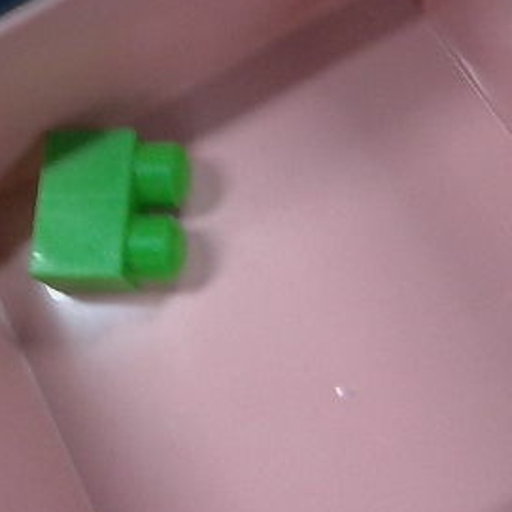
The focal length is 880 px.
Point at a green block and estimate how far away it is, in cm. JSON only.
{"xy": [106, 233], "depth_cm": 34.5}
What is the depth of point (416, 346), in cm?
34.2
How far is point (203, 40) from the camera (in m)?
0.37
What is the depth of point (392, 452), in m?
0.33
